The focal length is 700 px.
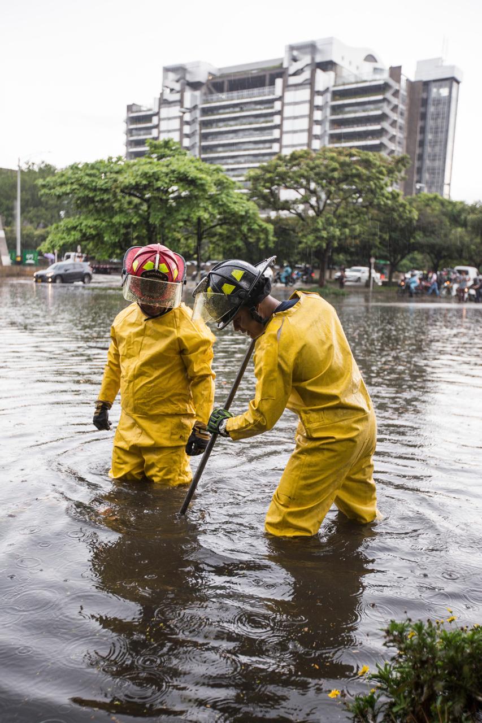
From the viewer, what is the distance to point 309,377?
3.54m

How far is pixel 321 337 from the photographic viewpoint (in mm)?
3496

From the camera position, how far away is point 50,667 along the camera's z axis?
107 inches

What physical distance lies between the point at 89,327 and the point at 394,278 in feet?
173

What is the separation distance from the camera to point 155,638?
294 cm

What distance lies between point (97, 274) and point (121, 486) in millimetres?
49352

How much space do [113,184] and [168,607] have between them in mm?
26525

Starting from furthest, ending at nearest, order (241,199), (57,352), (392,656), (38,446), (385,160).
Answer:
(385,160), (241,199), (57,352), (38,446), (392,656)

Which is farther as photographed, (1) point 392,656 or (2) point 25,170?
(2) point 25,170

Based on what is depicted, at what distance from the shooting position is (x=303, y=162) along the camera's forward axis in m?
36.5

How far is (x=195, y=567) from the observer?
366 centimetres

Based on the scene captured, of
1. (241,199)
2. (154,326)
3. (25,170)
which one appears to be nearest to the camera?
(154,326)

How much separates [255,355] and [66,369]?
22.6 ft

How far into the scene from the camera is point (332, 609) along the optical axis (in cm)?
326

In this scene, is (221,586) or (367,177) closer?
(221,586)

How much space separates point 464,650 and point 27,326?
14220 mm

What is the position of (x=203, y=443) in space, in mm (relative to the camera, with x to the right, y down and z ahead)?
(-225, 494, 4219)

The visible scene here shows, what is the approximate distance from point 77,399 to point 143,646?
5270mm

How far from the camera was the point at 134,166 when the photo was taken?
2845 cm

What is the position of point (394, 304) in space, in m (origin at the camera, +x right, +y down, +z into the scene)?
(6.79, -2.52, 30.95)

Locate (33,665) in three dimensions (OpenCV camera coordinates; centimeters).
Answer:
(-81, 119, 274)

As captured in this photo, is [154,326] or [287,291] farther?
[287,291]

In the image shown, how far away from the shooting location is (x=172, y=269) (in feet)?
14.3
